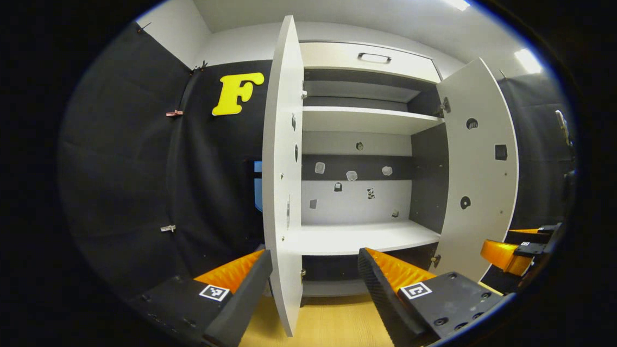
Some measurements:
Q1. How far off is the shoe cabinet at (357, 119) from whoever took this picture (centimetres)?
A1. 50.9

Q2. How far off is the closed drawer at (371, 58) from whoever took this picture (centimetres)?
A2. 41.1

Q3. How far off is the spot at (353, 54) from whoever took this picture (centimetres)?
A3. 41.5

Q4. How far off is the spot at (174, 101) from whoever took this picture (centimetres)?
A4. 65.0

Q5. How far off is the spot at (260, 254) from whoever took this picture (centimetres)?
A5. 13.3

